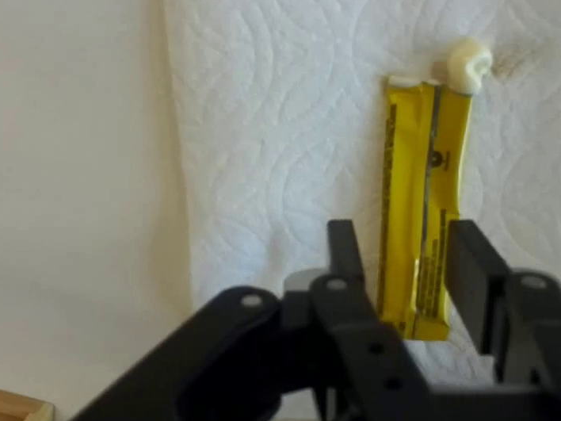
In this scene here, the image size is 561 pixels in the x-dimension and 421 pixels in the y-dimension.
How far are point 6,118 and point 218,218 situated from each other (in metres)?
0.08

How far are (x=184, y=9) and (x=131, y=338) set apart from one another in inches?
5.31

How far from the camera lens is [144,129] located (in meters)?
0.21

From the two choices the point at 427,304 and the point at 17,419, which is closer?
the point at 427,304

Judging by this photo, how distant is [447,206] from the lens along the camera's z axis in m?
0.20

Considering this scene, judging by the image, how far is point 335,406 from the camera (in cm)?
10.7

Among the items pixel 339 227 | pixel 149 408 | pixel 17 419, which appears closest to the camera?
pixel 149 408

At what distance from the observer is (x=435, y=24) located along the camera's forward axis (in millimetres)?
179

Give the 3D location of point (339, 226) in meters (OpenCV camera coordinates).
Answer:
(0.016, 0.004, 0.161)

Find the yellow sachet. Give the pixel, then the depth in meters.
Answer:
(406, 214), 0.202 meters

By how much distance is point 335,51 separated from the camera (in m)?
0.19

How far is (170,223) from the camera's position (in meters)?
0.22

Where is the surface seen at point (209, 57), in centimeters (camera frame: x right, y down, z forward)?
(-2.3, -5.1, 19.2)

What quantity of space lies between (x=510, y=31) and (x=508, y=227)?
66 mm

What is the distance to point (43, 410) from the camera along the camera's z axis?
0.26m

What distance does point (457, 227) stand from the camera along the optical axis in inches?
6.32

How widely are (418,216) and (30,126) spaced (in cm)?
14.3

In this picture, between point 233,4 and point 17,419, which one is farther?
point 17,419

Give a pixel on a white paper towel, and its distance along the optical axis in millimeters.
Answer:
(280, 118), 197 millimeters
